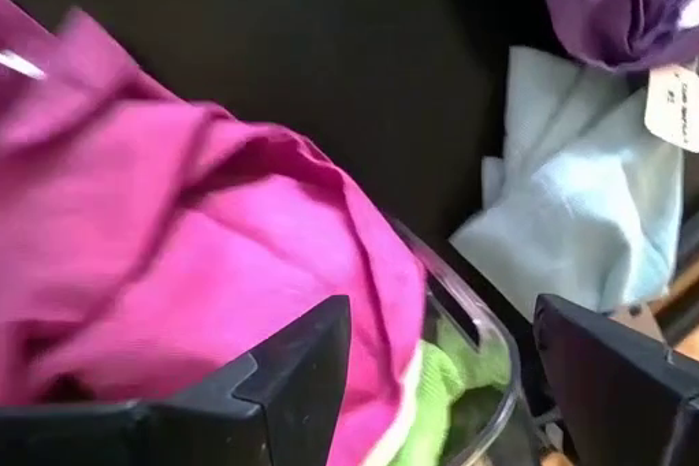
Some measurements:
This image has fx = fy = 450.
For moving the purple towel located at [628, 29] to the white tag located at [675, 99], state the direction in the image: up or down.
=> down
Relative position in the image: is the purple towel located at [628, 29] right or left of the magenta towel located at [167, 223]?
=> right
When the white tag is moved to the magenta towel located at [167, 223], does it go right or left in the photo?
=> left
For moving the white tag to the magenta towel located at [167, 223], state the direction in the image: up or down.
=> down
